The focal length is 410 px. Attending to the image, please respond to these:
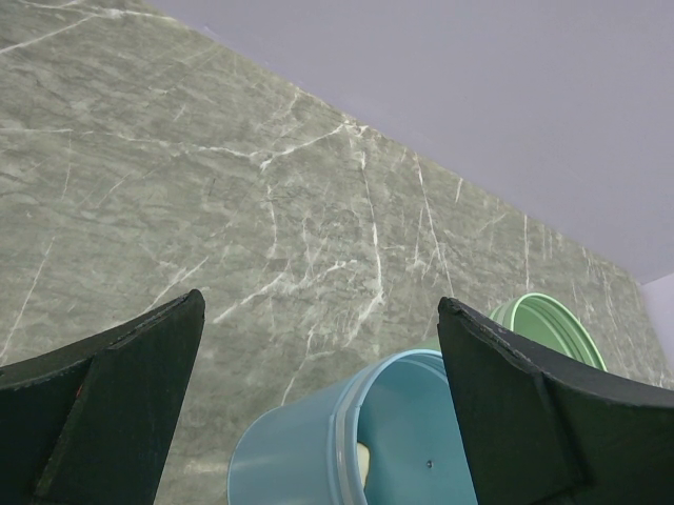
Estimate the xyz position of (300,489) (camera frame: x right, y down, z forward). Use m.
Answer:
(-0.017, 0.114, 0.199)

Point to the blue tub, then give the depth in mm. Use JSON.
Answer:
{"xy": [304, 442], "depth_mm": 205}

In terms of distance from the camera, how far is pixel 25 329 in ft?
0.84

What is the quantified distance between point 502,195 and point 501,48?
0.829 feet

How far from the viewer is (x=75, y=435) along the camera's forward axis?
0.258 ft

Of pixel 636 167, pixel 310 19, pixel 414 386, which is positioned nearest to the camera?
pixel 414 386

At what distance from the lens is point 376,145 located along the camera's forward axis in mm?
554

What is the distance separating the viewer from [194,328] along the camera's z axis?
0.468ft

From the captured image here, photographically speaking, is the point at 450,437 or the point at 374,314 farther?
the point at 374,314

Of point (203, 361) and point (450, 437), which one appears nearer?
point (450, 437)

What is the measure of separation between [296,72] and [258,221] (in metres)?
0.23

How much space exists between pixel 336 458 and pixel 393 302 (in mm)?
269

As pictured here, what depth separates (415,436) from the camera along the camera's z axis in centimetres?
26.5

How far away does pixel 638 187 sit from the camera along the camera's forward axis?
2.110ft

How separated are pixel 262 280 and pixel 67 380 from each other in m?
0.29

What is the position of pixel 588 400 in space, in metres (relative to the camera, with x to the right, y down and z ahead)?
(0.038, 0.022, 0.061)

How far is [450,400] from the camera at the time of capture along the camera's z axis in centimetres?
23.9

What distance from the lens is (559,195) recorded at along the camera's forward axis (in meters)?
0.67
